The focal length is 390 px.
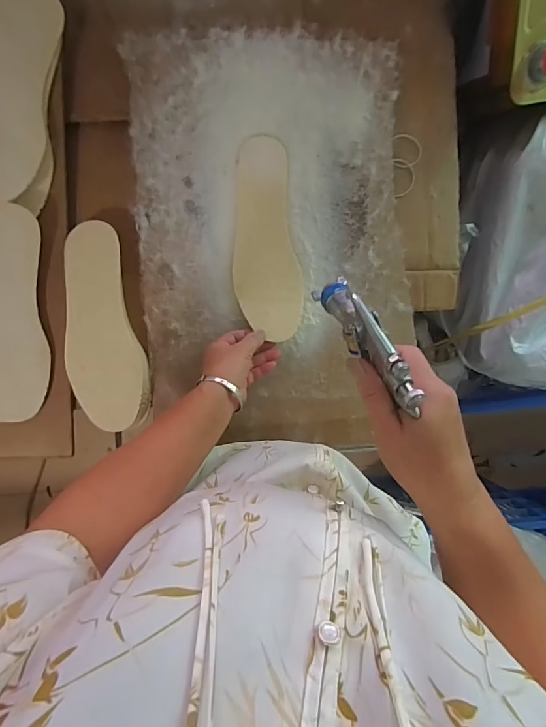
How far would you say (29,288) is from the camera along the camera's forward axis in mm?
499

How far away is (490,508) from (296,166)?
18.25 inches

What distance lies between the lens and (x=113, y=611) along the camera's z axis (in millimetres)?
200

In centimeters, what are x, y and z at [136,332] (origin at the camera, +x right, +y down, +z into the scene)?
(-19.0, -4.3, 54.5)

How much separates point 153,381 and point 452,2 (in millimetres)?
697

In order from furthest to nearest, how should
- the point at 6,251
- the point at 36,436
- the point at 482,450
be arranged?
the point at 482,450 > the point at 36,436 > the point at 6,251

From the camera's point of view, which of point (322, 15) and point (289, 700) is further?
point (322, 15)

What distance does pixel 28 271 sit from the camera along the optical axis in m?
0.494

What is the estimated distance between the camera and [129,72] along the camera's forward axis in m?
0.507

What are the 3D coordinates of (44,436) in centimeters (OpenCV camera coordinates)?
(-31.6, 10.1, 54.1)

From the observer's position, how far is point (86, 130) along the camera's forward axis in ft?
1.716

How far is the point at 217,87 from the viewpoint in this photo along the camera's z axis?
1.682ft

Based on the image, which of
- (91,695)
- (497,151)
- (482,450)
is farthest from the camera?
(482,450)

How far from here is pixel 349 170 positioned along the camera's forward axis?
53.7 cm

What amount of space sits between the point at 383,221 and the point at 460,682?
50.4 cm

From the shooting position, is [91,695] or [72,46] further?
[72,46]

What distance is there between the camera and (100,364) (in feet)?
1.674

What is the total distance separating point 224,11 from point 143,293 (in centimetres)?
39.4

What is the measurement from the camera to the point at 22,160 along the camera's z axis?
0.471 m

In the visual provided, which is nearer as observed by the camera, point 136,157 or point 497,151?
point 136,157

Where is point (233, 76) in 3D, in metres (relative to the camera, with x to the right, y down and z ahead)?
(-0.052, -0.376, 0.512)

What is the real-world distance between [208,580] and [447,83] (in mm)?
692

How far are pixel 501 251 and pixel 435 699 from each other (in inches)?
23.23
